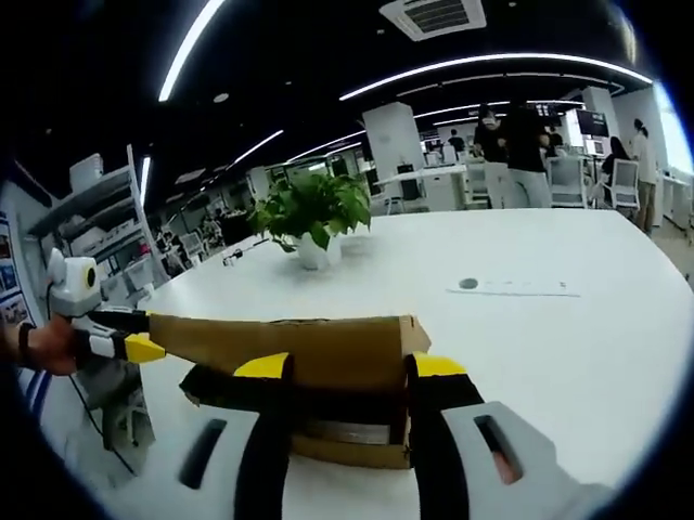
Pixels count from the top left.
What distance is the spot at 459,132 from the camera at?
About 472.1 cm.
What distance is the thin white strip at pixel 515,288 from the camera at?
About 35.0 cm.
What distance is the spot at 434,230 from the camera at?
About 76.5 cm.
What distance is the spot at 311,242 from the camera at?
About 66.6 cm.
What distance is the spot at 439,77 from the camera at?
About 334.1 cm.
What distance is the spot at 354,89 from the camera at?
About 349.2 cm.
